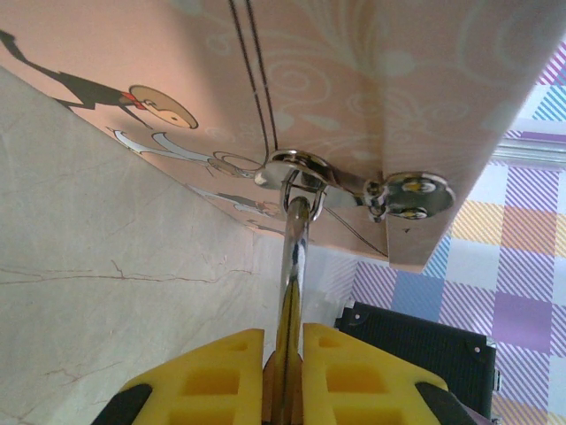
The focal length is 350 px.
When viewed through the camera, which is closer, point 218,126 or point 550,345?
point 218,126

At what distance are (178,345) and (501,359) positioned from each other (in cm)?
65.7

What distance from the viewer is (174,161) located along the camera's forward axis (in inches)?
3.73

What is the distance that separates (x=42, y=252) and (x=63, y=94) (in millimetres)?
36

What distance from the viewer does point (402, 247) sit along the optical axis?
0.109 meters

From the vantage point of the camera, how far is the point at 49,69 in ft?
0.200

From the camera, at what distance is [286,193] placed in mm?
79

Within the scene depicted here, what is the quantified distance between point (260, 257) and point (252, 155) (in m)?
0.131

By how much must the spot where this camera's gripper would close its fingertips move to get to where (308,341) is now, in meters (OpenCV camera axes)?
(0.006, -0.006, -0.014)

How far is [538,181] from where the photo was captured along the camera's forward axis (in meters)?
0.692

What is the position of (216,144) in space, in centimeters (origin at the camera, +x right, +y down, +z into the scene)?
(-1.3, -1.5, 7.5)

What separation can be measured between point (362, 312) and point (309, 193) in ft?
1.554

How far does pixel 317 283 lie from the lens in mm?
356

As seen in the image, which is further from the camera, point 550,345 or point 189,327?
point 550,345

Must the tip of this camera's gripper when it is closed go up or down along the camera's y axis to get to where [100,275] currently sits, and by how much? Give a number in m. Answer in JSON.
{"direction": "up", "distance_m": 0.018}

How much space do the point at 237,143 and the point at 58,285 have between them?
0.056 metres

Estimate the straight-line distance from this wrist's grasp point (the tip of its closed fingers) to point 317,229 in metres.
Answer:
0.045

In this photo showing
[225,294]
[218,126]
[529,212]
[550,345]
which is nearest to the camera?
[218,126]

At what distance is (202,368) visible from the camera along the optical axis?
7.0cm

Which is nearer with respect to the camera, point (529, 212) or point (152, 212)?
point (152, 212)

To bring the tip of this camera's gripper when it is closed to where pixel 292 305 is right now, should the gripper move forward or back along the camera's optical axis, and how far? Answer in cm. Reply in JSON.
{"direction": "back", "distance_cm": 1.9}

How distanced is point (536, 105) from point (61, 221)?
768 mm

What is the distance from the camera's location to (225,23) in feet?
0.133

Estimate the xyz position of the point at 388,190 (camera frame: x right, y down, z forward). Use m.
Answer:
(0.022, -0.005, 0.070)

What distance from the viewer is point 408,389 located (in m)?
0.060

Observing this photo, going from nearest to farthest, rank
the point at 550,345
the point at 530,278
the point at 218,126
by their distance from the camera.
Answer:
the point at 218,126
the point at 550,345
the point at 530,278

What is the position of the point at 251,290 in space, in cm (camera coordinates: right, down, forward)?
(-1.5, 4.4, 19.8)
